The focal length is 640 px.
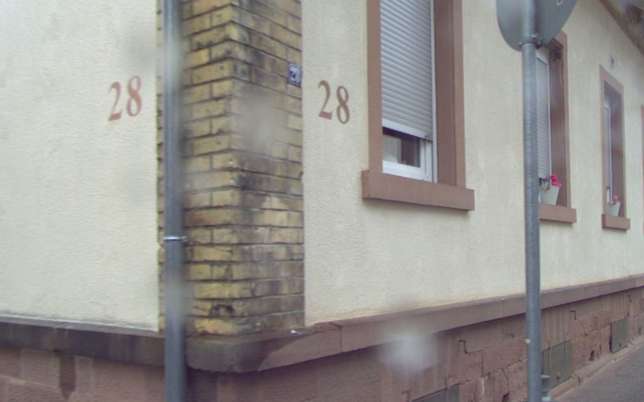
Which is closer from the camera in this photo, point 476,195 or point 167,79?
point 167,79

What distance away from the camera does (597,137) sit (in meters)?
8.05

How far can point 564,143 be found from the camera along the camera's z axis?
7024mm

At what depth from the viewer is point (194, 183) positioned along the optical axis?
297 cm

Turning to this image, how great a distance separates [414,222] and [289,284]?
4.53ft

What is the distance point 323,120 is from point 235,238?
3.15 feet

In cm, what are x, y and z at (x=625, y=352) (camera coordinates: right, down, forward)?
(407, 196, 837)

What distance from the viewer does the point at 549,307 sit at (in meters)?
6.18

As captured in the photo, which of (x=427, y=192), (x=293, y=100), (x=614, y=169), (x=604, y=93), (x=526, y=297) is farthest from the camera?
(x=614, y=169)

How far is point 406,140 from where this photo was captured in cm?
506

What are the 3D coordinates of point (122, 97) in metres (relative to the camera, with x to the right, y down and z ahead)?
(-1.07, -0.53, 3.47)

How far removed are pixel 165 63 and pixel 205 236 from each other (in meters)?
0.82

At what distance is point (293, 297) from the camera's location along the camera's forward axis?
312 cm

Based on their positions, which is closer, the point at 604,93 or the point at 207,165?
the point at 207,165

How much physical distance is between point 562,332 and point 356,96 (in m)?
3.99

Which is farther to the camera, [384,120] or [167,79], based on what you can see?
[384,120]

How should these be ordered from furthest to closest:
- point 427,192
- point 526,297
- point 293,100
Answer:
point 526,297 → point 427,192 → point 293,100

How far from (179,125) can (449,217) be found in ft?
7.64

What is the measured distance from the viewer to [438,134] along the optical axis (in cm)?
487

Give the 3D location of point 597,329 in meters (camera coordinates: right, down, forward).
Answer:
(3.32, 1.49, 7.57)

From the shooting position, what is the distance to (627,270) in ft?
29.8

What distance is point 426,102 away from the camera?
4793mm

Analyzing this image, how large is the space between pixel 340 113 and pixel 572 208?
4217 mm
